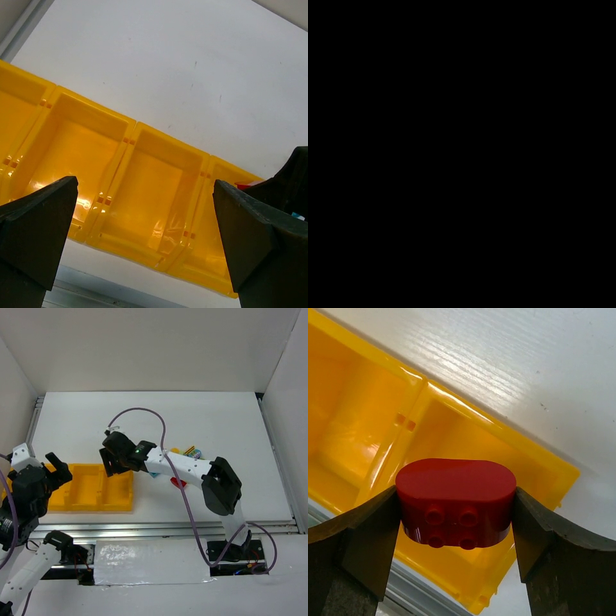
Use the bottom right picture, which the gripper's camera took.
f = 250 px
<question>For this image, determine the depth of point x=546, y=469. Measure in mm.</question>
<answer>179 millimeters</answer>
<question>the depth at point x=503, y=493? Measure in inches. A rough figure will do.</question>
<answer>5 inches</answer>
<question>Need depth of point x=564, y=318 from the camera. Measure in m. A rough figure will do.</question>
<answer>0.21 meters</answer>
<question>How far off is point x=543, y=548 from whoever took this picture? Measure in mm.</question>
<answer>83 millimeters</answer>
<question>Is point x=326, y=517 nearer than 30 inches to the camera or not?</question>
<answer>yes</answer>
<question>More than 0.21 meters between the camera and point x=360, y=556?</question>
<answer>no</answer>
